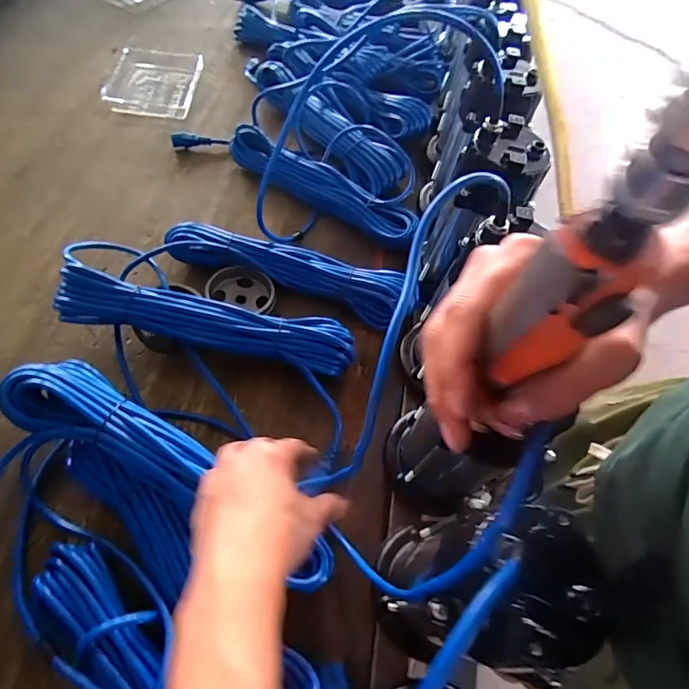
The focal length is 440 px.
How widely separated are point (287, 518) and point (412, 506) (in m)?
0.250

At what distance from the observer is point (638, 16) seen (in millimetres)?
207

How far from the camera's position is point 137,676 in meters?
0.354

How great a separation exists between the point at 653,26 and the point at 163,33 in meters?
1.123

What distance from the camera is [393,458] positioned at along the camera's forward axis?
19.91 inches

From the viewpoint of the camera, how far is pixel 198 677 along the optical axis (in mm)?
192

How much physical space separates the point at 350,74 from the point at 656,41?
73.4 cm

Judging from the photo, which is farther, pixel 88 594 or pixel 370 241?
pixel 370 241

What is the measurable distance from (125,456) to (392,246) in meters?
0.467

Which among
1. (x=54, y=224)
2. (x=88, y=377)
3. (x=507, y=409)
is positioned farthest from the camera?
(x=54, y=224)

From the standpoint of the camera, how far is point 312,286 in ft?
1.991

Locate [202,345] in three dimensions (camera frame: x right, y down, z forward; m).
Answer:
(-0.167, 0.001, 0.517)

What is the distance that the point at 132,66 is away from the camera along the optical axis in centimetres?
84.5

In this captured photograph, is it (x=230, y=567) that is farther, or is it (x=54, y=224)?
(x=54, y=224)

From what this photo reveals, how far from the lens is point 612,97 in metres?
0.242

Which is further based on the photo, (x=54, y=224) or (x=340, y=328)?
(x=54, y=224)

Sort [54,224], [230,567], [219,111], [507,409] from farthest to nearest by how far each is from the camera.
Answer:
[219,111] → [54,224] → [230,567] → [507,409]

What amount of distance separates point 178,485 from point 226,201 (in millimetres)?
473

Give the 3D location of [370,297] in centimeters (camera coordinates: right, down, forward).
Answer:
(3.5, -6.4, 59.8)

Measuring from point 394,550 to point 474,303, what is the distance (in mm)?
342

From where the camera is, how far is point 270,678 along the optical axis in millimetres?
198

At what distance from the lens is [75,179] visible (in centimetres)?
69.5

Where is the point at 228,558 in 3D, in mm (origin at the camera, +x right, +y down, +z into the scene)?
(-65, 119, 245)
